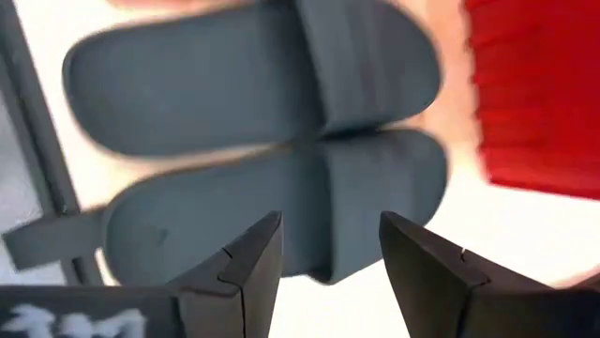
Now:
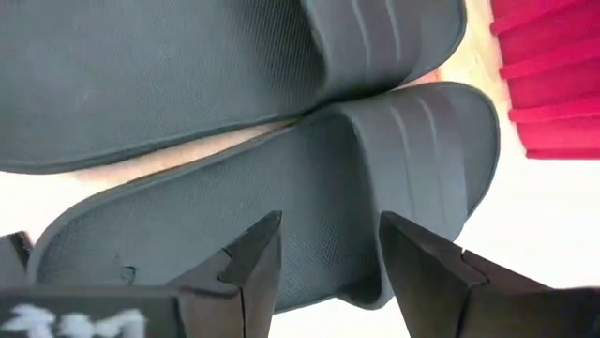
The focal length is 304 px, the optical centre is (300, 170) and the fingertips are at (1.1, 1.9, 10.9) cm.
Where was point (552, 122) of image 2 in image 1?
[511, 159]
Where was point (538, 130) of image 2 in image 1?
[500, 164]
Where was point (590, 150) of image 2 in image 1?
[540, 184]
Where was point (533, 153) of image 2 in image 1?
[495, 181]
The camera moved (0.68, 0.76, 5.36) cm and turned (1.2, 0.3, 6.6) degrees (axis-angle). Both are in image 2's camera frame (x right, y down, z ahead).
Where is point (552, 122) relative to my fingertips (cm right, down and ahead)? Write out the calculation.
Match in image 1: (511, 159)
Lens distortion: small
With the camera's turn undone = (511, 159) rotated by (-1.2, -0.3, -6.6) degrees = (506, 141)
Shift in x = 506 − 552 = -46 px
Pixels from centre = 506 − 300 = 206 px
Depth = (focal length × move right − pixels from centre × move ahead) / shift = (304 × 0.68 − 206 × 5.36) / (-46) = (206.72 − 1104.16) / (-46) = -897.44 / (-46) = 19.5 cm
Right of the camera ≈ 16.4 cm
Down from the camera ≈ -3.1 cm
From the fingertips = (right, down, depth) − fingertips = (16.4, -3.1, 19.5) − (1.1, 1.9, 10.9) = (15.3, -5.0, 8.6) cm
Would closing now pinch that exact spot? no
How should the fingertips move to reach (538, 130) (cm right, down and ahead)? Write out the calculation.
Match in image 1: (500, 164)
Lens distortion: small
With the camera's turn undone = (500, 164) rotated by (-1.2, -0.3, -6.6) degrees = (496, 148)
Shift in x = 496 − 538 = -42 px
Pixels from centre = 496 − 300 = 196 px
Depth = (focal length × move right − pixels from centre × move ahead) / shift = (304 × 0.68 − 196 × 5.36) / (-42) = (206.72 − 1050.56) / (-42) = -843.84 / (-42) = 20.1 cm
Right of the camera ≈ 15.9 cm
Down from the camera ≈ -2.7 cm
From the fingertips = (right, down, depth) − fingertips = (15.9, -2.7, 20.1) − (1.1, 1.9, 10.9) = (14.8, -4.6, 9.2) cm
Would closing now pinch that exact spot? no
